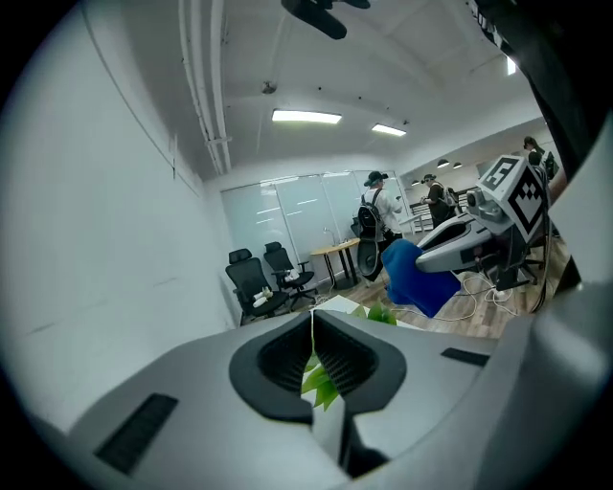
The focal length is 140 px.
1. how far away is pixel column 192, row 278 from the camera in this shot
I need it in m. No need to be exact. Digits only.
1.1
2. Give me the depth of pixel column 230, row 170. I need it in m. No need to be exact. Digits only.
2.4
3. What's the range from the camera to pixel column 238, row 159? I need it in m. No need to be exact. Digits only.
2.5
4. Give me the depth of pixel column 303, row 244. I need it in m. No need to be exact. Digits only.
3.0
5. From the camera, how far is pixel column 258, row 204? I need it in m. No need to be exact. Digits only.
2.7
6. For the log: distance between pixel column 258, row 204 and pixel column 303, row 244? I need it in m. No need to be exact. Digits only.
1.2
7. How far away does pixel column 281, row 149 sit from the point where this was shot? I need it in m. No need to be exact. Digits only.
2.8
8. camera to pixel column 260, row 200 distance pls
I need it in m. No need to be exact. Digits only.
2.7
